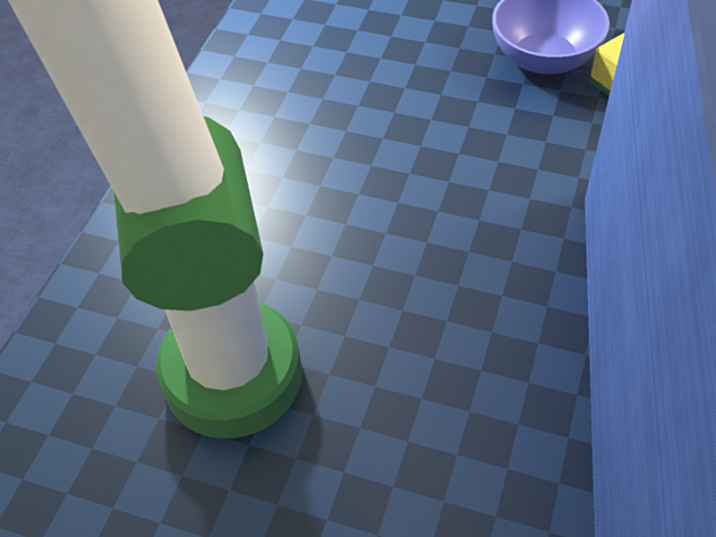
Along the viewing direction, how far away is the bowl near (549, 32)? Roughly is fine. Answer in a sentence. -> Along the camera's viewing axis, the bowl near (549, 32) is 35 inches out.
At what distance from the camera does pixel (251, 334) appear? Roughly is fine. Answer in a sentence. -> The camera sees pixel (251, 334) at a depth of 23 inches.
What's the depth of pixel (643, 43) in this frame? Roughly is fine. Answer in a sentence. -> Relative to the camera, pixel (643, 43) sits at a depth of 22 inches.
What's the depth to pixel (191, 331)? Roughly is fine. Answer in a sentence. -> Measured from the camera, pixel (191, 331) is 22 inches away.
